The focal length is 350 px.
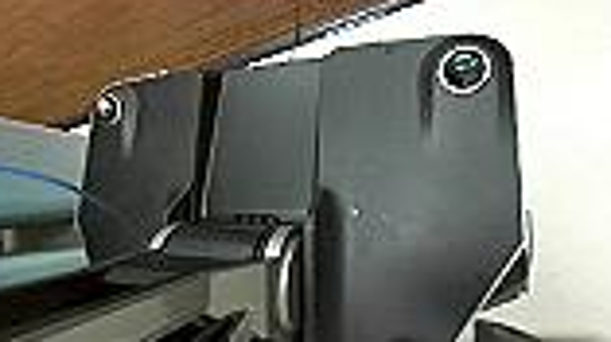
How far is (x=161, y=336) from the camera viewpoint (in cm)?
22.5

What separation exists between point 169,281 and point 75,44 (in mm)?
869

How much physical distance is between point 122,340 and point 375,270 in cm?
27.0

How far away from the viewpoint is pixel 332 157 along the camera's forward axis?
44.4cm

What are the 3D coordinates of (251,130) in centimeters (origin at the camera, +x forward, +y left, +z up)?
(53.5, 8.2, 6.2)

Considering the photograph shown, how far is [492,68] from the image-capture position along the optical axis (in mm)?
402

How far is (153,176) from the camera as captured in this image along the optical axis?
1.784 feet

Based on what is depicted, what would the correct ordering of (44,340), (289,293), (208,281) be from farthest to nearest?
1. (289,293)
2. (208,281)
3. (44,340)

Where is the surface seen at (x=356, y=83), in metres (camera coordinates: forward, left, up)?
(0.454, -0.065, 0.113)

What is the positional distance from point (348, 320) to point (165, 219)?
0.296 m

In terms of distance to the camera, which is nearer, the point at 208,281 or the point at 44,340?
the point at 44,340

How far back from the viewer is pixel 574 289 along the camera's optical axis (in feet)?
1.830

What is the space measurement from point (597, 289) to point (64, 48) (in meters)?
1.220

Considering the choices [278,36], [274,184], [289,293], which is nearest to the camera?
[289,293]

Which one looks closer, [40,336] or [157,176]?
[40,336]

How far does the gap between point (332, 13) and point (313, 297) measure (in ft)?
1.947

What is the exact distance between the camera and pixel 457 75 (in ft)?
1.334

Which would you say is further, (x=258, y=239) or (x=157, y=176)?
(x=157, y=176)

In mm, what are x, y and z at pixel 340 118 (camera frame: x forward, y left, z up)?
(452, -45, 67)

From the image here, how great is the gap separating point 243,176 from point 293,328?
0.232 meters

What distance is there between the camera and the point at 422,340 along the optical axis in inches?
14.86

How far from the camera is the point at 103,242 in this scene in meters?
0.560

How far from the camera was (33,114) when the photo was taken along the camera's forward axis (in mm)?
1048
